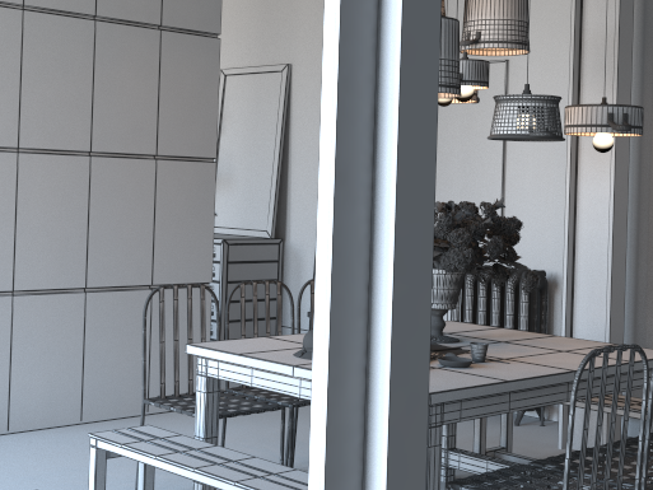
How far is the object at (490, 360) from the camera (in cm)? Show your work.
Opposite edges: (473, 361), (513, 359)
Actual span ≈ 15.8 cm
Span in the image = √((513 - 473)² + (361 - 359)²) = 40 px
Focal length ≈ 1130 px
Depth = focal length × actual span / span in the image = 1130 × 15.8 / 40 = 446.4 cm
